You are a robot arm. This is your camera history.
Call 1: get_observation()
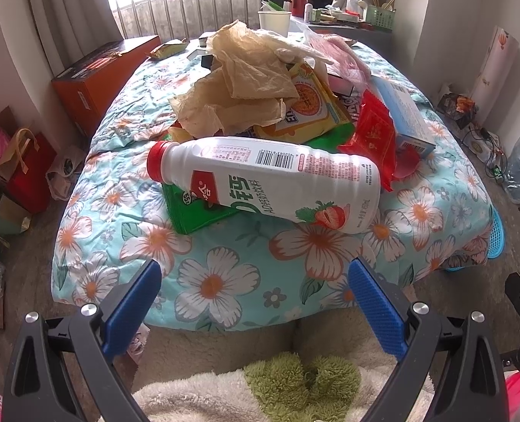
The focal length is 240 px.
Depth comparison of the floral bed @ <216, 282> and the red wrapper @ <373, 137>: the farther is the red wrapper.
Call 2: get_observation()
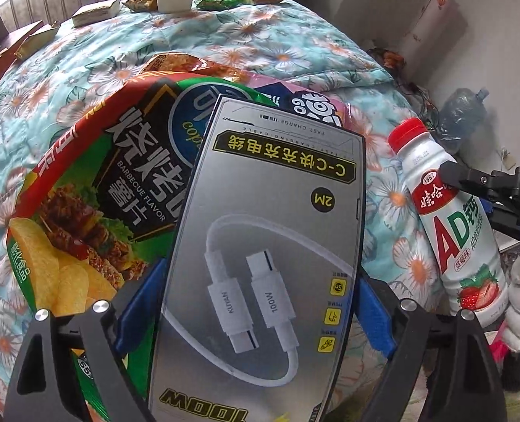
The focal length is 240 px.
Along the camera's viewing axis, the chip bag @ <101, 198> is 11 cm out.
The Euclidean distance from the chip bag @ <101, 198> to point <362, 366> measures 19 cm.
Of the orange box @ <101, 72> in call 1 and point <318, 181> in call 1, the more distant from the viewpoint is the orange box @ <101, 72> in call 1.
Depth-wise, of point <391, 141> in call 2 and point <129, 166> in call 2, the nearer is point <129, 166> in call 2.
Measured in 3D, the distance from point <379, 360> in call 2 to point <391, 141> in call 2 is 17 cm.
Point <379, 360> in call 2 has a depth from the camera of 13 cm.
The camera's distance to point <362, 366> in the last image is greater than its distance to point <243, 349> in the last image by 4 cm.
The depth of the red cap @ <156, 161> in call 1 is 19 cm.
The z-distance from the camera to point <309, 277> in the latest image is 9 cm.
